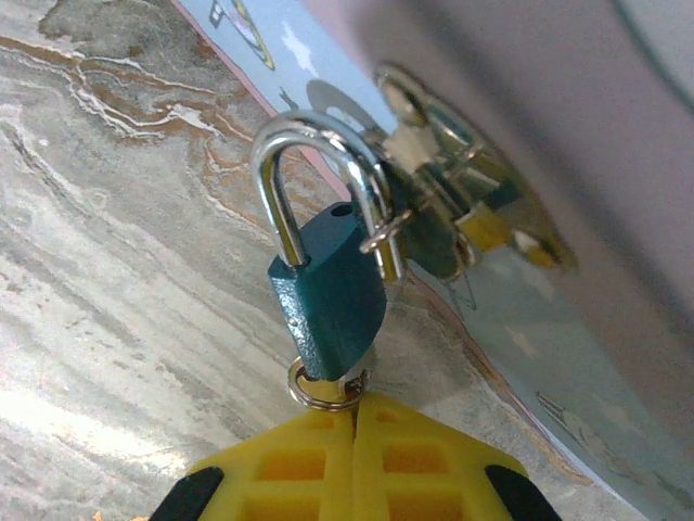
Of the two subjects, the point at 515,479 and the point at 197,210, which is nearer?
the point at 515,479

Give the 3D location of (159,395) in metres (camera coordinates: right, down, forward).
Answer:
(-0.042, 0.030, 0.093)

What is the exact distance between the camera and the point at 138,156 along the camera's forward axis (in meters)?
0.09

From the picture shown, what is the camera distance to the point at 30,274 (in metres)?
0.09

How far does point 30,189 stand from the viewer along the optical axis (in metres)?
0.09

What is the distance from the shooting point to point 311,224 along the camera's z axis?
0.08 meters

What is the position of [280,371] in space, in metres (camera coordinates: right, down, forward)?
(-0.016, 0.025, 0.096)

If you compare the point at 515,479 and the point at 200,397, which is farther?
the point at 200,397

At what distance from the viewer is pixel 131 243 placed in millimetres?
93

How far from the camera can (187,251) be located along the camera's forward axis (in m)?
0.10

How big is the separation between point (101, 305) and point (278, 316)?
1.52 inches

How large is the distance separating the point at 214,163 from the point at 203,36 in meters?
0.03

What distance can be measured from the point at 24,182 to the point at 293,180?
0.06 m

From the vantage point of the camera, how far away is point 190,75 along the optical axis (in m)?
0.10

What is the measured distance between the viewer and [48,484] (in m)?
0.09

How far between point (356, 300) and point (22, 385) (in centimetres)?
7.6
